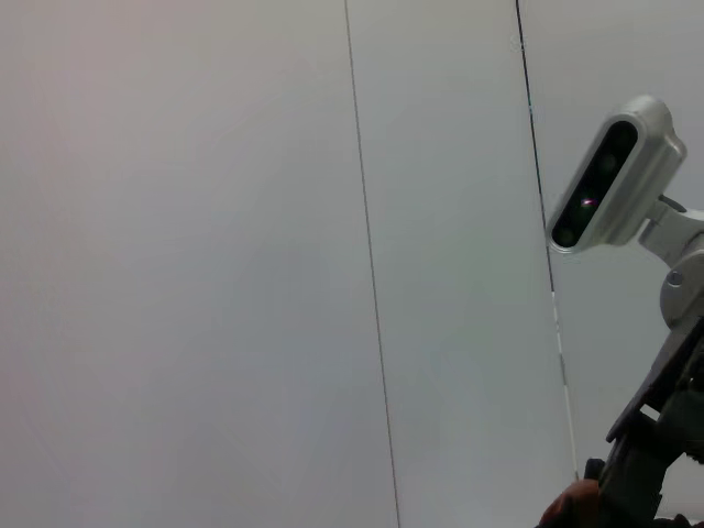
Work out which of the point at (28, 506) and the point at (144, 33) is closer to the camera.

The point at (28, 506)

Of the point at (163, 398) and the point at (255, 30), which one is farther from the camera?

The point at (255, 30)

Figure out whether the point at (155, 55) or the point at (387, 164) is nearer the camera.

The point at (155, 55)

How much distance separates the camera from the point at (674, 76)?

0.856 metres

